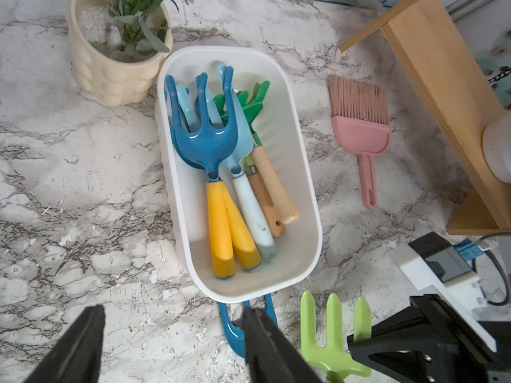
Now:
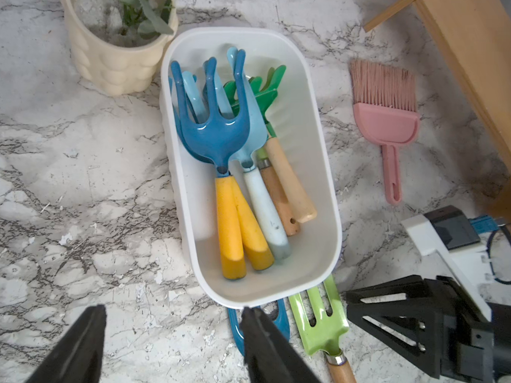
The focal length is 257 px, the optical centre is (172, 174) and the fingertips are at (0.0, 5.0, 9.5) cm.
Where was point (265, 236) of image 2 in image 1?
[252, 237]
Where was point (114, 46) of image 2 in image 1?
[114, 61]
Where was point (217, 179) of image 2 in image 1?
[208, 183]
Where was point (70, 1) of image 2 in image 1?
[76, 20]
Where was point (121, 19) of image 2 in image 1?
[120, 37]
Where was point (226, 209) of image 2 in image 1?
[217, 212]
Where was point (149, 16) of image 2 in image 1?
[148, 35]
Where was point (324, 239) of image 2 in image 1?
[306, 240]
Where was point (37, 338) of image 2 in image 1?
[36, 336]
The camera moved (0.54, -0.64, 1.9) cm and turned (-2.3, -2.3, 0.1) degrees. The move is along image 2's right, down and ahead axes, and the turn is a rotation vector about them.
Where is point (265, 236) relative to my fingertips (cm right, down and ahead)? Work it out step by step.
In image 1: (252, 237)
Lens distortion: small
Corrected for the turn = (252, 237) rotated by (2.3, 2.3, -0.1) degrees = (263, 227)
Shift in y = 227 - 236 = -9 px, too small to triangulate
Estimated depth ~ 29.0 cm
Right of the camera ~ 10.4 cm
Down from the camera ~ 6.5 cm
From the fingertips = (right, down, depth) - fingertips = (10.4, 6.5, 29.0) - (0.0, 5.0, 9.5) = (10.4, 1.5, 19.5) cm
Between the fingers? no
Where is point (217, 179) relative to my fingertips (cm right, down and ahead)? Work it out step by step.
In image 1: (208, 183)
Lens distortion: small
Corrected for the turn = (208, 183) rotated by (2.3, 2.3, -0.1) degrees = (219, 173)
Shift in y = 173 - 179 = -6 px, too small to triangulate
Estimated depth ~ 27.0 cm
Right of the camera = (x - centre x) * depth / focal length = (217 - 172) * 27.0 / 257 = 4.7 cm
Down from the camera = (y - centre y) * depth / focal length = (179 - 174) * 27.0 / 257 = 0.5 cm
From the fingertips = (right, down, depth) - fingertips = (4.7, 0.5, 27.0) - (0.0, 5.0, 9.5) = (4.7, -4.5, 17.5) cm
Between the fingers? no
